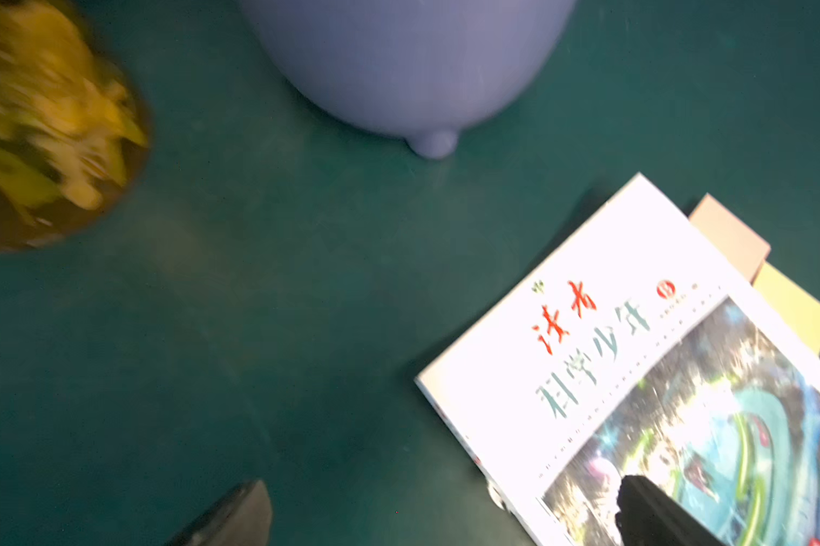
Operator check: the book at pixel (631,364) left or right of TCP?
Right

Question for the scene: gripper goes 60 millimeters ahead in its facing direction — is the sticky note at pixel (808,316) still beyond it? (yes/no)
Yes

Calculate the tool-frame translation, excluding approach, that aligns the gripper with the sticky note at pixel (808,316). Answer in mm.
Right: 227 millimeters, down: 43 millimeters

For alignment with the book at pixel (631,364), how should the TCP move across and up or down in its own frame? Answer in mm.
Right: 106 millimeters, down: 54 millimeters

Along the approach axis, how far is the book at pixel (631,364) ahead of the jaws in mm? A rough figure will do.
About 97 millimeters

